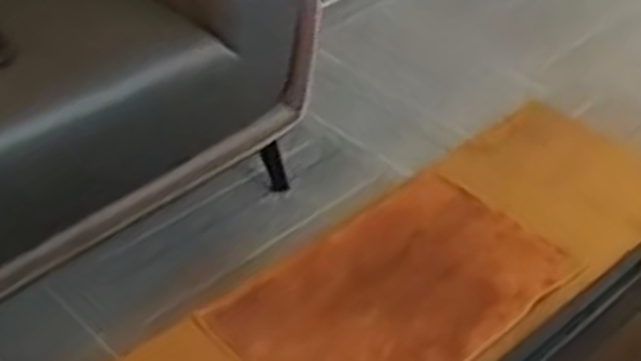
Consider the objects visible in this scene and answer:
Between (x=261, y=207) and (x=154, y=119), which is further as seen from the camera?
(x=261, y=207)

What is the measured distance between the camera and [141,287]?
160.8 centimetres

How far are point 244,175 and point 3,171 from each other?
0.52 meters

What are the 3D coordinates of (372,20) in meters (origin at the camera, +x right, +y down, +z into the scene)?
(0.109, -0.335, 2.105)

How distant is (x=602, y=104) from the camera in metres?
1.88

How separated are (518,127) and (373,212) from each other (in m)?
0.18

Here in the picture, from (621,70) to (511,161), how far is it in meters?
1.12

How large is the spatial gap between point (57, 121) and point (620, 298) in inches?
30.91

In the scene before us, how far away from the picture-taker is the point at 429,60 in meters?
2.02

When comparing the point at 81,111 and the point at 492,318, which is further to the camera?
the point at 81,111

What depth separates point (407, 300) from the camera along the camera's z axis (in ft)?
2.59

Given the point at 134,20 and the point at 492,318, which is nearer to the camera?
the point at 492,318

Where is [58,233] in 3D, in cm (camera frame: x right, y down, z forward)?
(-34.3, 6.9, 137.4)

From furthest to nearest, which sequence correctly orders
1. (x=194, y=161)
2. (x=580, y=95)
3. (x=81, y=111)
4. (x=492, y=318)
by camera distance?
(x=580, y=95) > (x=194, y=161) > (x=81, y=111) > (x=492, y=318)

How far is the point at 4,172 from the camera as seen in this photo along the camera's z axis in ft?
4.23

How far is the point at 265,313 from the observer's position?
77.6cm

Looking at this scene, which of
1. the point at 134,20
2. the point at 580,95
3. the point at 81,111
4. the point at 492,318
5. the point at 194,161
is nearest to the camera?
the point at 492,318

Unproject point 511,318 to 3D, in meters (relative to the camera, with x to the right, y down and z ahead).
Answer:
(0.148, 0.107, 0.777)

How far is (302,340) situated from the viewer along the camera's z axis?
76.0 cm

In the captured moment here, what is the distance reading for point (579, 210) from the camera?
2.887 feet

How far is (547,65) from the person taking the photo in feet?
6.55

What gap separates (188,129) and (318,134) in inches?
19.20

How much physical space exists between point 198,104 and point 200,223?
264 mm
